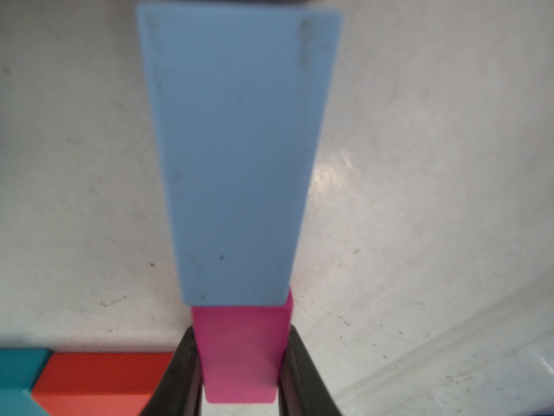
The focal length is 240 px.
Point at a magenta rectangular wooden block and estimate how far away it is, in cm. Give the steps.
Location: (241, 362)
Edge pixels: (200, 360), (286, 345)
Apparent span = √((286 - 200)² + (360 - 345)²) = 87 px
Physical span ≈ 2.8 cm
Distance from the camera = focal length · physical span / apparent span = 240 · 2.8 / 87 = 7.7 cm
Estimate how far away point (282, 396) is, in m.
0.08
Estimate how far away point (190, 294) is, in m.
0.06
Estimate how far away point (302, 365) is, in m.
0.07
